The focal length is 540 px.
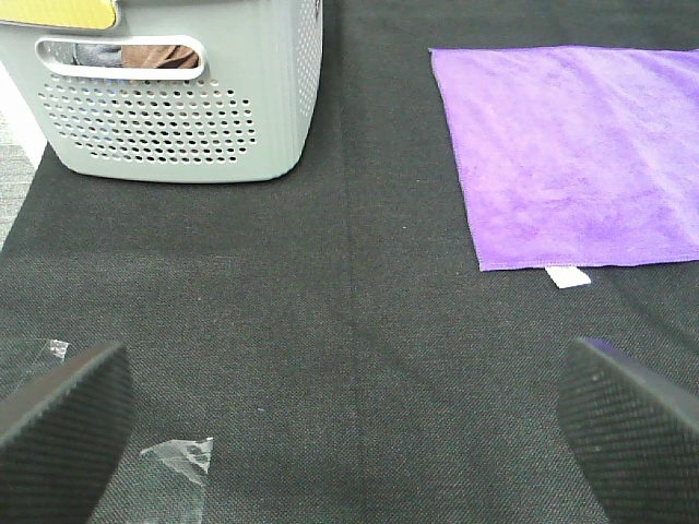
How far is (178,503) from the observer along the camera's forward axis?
1.109 ft

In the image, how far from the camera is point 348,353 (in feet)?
1.328

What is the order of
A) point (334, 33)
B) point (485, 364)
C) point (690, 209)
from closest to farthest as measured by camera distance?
point (485, 364) → point (690, 209) → point (334, 33)

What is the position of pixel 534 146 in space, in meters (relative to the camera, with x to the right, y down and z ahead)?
(0.191, -0.093, 0.552)

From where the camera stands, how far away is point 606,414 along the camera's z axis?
0.104 m

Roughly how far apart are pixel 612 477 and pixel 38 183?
0.551m

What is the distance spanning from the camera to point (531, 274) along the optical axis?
450 millimetres

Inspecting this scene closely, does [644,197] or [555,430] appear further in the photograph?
[644,197]

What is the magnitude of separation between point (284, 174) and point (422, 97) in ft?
0.627

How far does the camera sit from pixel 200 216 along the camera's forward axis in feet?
1.620

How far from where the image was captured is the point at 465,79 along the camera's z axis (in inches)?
24.72

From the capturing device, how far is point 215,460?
1.166ft

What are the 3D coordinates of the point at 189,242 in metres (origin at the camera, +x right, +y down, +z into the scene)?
(-0.139, 0.004, 0.474)

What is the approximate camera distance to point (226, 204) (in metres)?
0.504

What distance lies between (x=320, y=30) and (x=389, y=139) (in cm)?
15.0

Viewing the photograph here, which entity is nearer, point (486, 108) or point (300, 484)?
point (300, 484)

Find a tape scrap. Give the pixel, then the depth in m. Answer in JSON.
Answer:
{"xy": [181, 455], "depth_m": 0.357}
